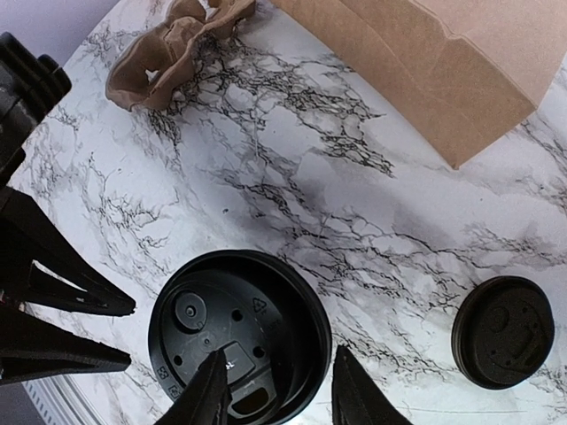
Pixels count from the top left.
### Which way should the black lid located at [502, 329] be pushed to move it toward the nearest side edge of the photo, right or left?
right

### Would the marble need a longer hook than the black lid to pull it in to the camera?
yes

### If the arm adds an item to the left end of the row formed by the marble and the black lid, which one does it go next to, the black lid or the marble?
the marble

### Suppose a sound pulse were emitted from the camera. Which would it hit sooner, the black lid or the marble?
the black lid

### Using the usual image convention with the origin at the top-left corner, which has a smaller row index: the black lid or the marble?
the marble

